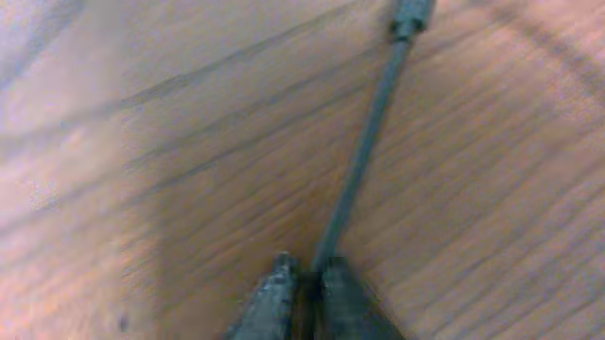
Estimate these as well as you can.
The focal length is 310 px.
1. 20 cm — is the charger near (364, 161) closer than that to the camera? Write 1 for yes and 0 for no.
1
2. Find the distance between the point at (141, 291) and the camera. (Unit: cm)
9.6 cm.
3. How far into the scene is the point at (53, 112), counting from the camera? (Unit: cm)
10.5 cm.
